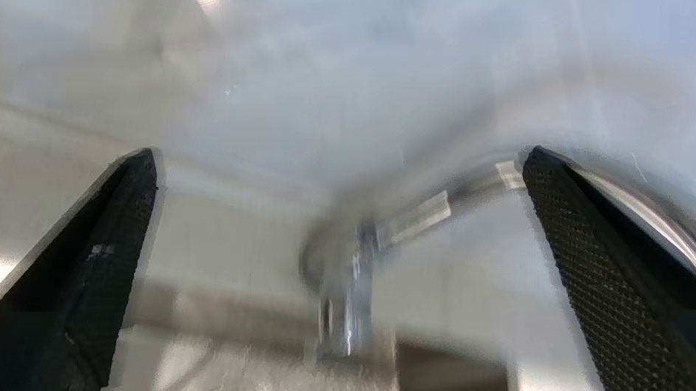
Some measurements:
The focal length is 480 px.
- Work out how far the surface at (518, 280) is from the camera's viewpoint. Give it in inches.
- Depth: 26.3 inches.
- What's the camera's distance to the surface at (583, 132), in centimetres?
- I'd estimate 42.4 centimetres.
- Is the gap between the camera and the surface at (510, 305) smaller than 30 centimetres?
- No
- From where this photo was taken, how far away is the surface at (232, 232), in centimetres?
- Approximately 49.1 centimetres.
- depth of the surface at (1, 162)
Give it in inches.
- It's 15.9 inches away.
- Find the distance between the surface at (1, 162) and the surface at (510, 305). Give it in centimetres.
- 59.6 centimetres or so.
